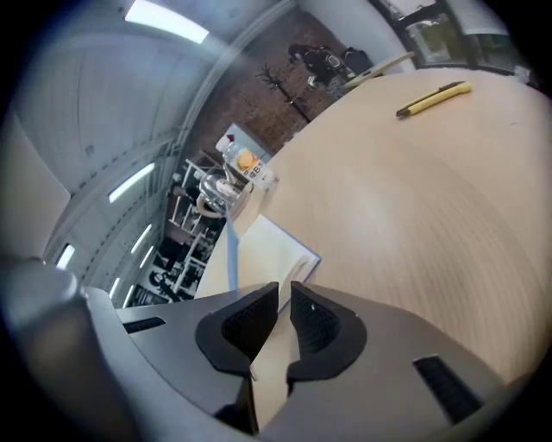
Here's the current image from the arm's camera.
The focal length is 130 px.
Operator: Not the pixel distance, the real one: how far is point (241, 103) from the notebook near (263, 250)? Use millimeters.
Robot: 3257 mm.
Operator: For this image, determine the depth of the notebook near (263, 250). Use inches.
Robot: 8.1 in.
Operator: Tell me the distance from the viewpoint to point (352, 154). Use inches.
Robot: 7.1 in.
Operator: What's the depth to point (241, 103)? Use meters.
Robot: 2.111 m.
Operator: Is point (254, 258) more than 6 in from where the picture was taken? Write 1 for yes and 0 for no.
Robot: 1
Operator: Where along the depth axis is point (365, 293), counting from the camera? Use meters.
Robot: 0.079 m.
